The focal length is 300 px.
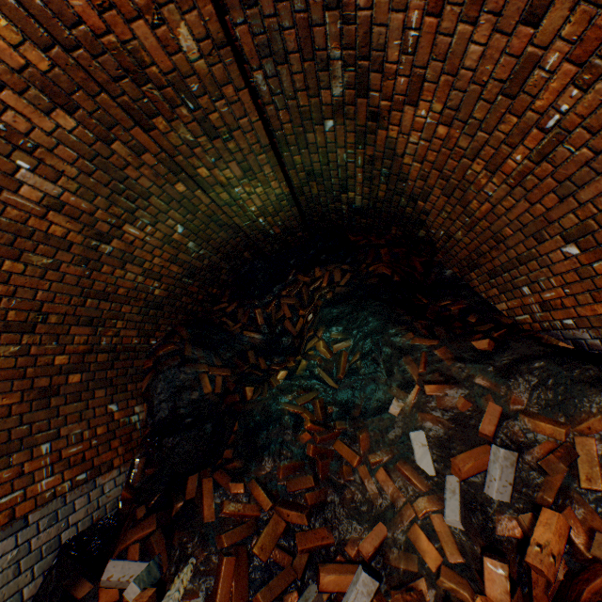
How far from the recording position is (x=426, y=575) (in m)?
1.80

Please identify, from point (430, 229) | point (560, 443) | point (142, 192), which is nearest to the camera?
point (560, 443)

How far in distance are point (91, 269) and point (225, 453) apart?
7.04 ft

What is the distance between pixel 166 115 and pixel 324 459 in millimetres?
2939

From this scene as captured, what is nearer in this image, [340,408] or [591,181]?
[591,181]

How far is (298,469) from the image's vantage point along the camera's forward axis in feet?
8.05

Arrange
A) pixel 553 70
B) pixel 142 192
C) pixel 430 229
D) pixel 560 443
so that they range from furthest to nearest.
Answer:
pixel 430 229 → pixel 142 192 → pixel 560 443 → pixel 553 70

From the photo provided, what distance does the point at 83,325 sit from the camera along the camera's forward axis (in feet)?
9.73

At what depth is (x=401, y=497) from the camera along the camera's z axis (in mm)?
2195

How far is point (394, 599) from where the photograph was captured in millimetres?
1761

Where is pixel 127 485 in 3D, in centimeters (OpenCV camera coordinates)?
(-184, 196, 320)

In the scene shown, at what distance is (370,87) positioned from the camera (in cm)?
219

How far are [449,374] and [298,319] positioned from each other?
8.34 ft

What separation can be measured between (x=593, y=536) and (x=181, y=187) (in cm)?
398

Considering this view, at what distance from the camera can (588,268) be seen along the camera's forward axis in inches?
83.5

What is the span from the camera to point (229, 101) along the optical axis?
2184 millimetres

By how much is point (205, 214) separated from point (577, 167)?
3.34 meters

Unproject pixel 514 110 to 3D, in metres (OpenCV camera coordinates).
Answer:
(1.30, -1.16, 1.83)

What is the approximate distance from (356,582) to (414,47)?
3.34 metres

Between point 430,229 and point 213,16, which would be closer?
point 213,16

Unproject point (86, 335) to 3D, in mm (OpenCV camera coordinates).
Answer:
(-2155, 344, 3018)

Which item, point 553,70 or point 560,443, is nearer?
point 553,70

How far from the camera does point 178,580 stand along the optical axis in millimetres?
1879
